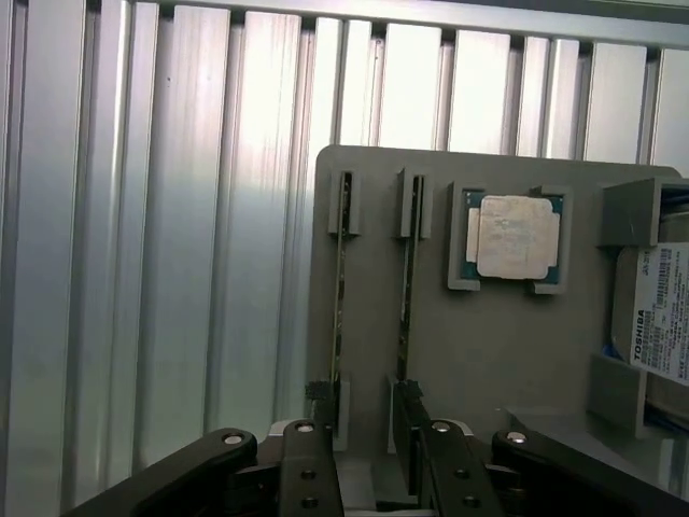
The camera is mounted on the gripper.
Looking through the camera, the slatted aluminium tabletop at 163,270 is about 9.3 inches away.
In reality, the square silver processor at 516,236 is 1.9 inches wide.
In this photo, of the tray at 484,367 and the hard drive at 662,312, the one closer to the camera is the hard drive.
